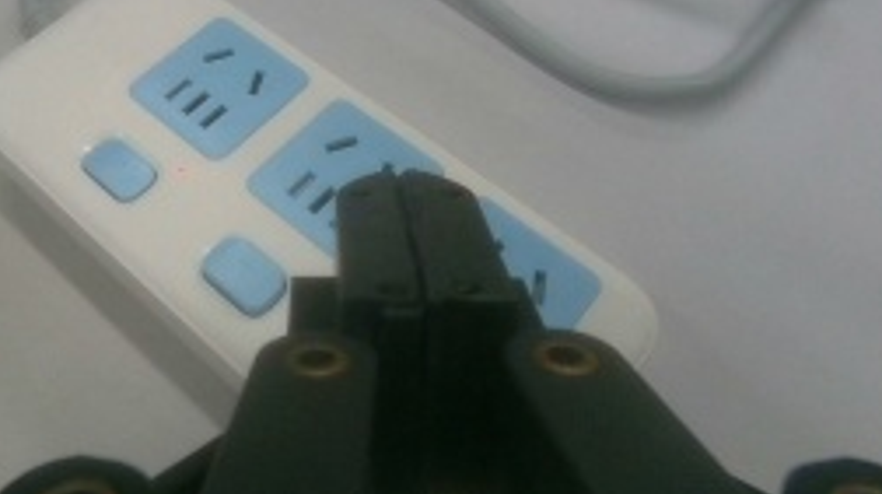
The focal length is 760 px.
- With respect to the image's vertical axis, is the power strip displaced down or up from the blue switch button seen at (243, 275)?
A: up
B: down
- A
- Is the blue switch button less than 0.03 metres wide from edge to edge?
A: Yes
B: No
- A
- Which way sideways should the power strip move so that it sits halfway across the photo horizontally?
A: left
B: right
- B
